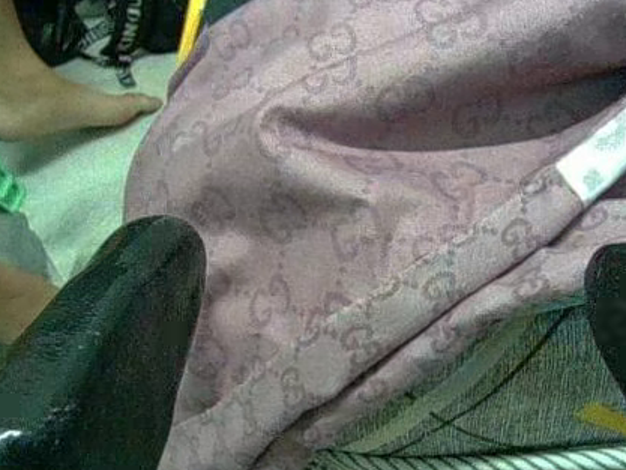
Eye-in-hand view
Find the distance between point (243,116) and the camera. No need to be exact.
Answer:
18 cm
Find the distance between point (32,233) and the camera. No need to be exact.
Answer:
88 cm
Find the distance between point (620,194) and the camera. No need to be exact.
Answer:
16 cm
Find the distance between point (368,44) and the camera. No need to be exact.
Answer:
18 cm
